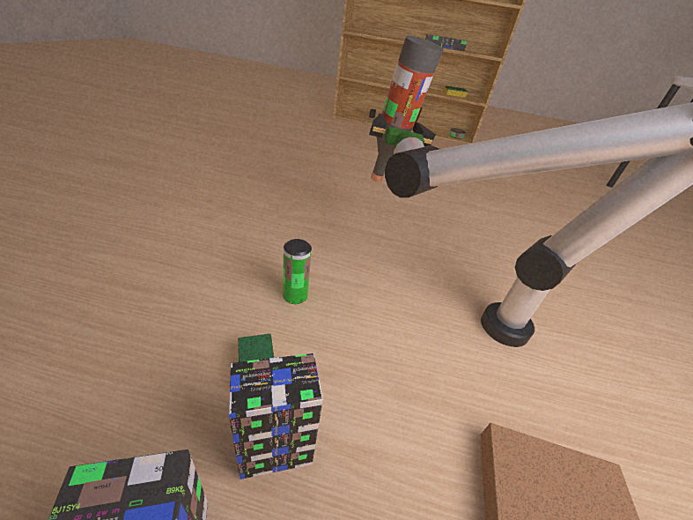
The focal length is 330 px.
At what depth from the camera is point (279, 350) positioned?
0.59 meters

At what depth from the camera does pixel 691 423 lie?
1.902ft

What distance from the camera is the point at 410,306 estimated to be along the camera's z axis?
2.376 feet

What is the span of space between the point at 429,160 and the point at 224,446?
0.53 metres

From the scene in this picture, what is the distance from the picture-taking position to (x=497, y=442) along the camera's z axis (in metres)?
0.47

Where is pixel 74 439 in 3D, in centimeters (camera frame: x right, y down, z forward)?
(-36.2, 23.9, 43.7)

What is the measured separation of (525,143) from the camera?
1.541ft

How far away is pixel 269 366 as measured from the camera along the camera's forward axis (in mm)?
371

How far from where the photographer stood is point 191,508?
31.9cm

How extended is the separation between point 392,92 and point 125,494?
72.3cm

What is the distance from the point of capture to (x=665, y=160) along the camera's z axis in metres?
0.42

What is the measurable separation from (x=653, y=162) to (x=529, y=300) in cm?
28.0

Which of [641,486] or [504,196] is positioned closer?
[641,486]

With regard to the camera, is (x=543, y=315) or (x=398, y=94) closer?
(x=398, y=94)

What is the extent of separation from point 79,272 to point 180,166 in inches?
22.23

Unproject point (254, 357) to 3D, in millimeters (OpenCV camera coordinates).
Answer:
(-148, 158, 531)

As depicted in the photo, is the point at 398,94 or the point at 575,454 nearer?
the point at 575,454
